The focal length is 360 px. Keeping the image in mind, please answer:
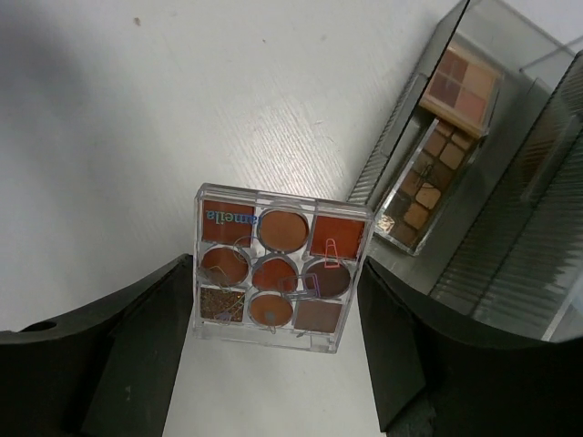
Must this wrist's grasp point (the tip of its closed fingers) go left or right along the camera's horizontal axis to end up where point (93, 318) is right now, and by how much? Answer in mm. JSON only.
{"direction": "left", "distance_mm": 39}

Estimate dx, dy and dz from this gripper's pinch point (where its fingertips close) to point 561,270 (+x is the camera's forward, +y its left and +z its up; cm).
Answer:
(3.0, -14.4, -0.7)

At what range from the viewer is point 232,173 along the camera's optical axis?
298 mm

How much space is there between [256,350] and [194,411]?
0.072 m

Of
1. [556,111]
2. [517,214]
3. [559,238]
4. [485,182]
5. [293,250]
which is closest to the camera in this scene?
[293,250]

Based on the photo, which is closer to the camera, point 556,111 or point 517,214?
point 517,214

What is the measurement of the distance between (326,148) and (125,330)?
0.827 feet

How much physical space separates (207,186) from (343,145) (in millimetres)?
205

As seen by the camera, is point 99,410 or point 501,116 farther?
point 501,116

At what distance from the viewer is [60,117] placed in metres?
0.276

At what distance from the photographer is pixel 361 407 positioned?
1.054 ft

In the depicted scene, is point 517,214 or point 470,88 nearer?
point 517,214

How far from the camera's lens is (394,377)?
9.8 centimetres

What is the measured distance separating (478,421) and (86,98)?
320 millimetres

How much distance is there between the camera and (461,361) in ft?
0.197

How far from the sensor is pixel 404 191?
1.011ft

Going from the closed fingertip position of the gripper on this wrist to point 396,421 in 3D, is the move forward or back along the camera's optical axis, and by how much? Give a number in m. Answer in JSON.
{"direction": "back", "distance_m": 0.053}

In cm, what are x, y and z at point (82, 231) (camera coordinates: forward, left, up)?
(28.1, 16.6, -0.6)

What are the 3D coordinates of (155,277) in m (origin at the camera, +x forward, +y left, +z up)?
(0.115, 0.044, -0.017)

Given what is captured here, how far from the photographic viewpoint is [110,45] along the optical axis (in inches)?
11.04

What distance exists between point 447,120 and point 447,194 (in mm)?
63

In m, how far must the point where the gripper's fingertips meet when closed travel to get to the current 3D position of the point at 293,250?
0.014

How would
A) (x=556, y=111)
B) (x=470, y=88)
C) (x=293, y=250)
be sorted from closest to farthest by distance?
1. (x=293, y=250)
2. (x=556, y=111)
3. (x=470, y=88)

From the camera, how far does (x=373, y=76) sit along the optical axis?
315 millimetres

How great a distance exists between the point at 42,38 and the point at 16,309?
8.32 inches

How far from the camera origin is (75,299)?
0.922ft

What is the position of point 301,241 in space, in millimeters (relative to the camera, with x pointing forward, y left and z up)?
(137, -4, -7)
